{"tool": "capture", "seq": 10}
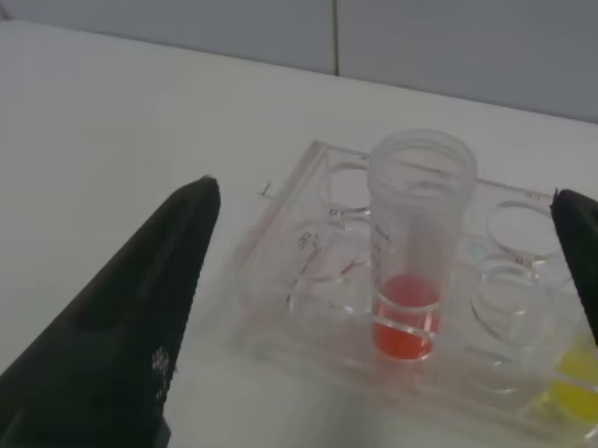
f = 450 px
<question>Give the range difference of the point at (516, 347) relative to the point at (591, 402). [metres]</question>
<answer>0.045</answer>
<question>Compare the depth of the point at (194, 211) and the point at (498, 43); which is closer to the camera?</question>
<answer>point at (194, 211)</answer>
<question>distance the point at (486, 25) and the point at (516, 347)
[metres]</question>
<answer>0.233</answer>
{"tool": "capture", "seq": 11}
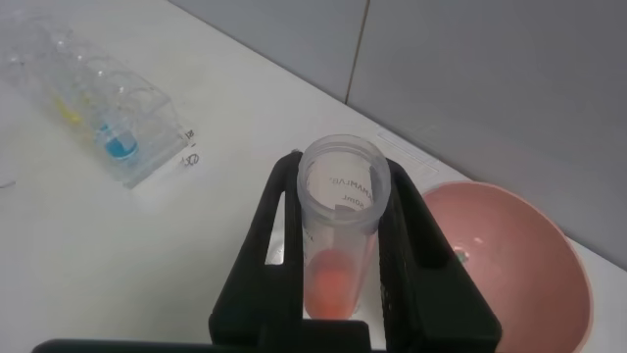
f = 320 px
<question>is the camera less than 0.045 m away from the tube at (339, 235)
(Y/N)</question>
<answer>N</answer>
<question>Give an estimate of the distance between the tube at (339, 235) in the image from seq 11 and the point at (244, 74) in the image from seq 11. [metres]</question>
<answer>0.399</answer>
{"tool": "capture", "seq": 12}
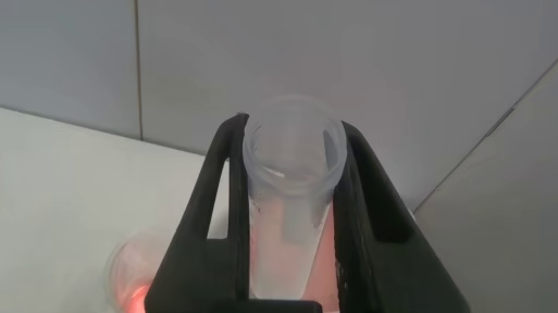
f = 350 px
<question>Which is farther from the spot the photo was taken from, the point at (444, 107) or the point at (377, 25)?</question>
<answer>point at (444, 107)</answer>
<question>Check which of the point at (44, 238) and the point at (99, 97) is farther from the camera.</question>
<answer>point at (99, 97)</answer>
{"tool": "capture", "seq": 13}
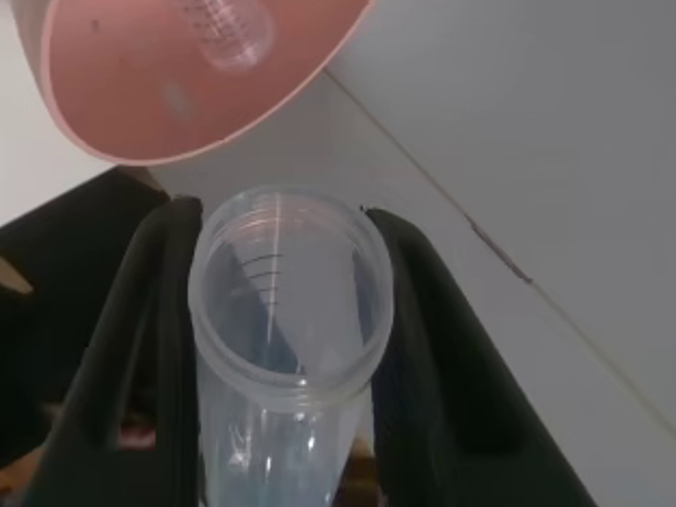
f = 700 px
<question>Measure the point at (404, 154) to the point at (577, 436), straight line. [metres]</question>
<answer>0.200</answer>
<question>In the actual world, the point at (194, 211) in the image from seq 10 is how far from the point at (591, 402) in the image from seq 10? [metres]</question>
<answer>0.156</answer>
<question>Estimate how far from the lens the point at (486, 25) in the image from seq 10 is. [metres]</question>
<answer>0.312</answer>
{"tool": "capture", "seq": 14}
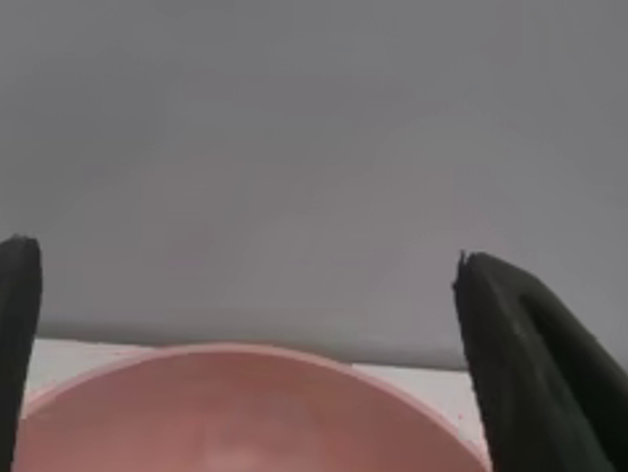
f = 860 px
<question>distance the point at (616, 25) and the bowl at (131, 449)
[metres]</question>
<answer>0.179</answer>
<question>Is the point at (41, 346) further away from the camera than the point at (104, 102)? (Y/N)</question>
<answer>Y</answer>
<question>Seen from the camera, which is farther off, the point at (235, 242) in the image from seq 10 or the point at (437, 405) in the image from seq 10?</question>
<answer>point at (235, 242) in the image from seq 10</answer>
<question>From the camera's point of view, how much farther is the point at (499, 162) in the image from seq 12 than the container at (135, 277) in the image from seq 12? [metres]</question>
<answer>0.087</answer>
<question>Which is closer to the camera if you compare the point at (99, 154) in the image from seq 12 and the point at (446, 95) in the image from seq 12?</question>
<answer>point at (446, 95) in the image from seq 12</answer>
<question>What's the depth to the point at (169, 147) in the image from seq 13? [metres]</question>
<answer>0.277</answer>
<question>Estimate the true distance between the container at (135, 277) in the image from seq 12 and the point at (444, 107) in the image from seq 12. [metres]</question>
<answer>0.370</answer>
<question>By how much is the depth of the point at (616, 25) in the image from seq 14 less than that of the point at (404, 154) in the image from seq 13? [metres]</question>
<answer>0.196</answer>
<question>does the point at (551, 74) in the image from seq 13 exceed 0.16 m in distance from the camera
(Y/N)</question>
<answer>Y</answer>
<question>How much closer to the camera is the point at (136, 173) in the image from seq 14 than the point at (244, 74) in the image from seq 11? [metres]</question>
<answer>0.172</answer>
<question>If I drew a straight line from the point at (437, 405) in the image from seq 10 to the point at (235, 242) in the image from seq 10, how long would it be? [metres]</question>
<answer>0.150</answer>
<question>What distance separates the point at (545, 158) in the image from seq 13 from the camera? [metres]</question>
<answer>0.365</answer>
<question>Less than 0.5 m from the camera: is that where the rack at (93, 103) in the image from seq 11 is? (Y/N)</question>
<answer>Y</answer>
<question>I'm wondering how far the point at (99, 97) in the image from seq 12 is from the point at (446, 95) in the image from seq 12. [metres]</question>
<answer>0.401</answer>
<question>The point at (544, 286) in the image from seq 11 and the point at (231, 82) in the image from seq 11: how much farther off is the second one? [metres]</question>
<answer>0.169</answer>
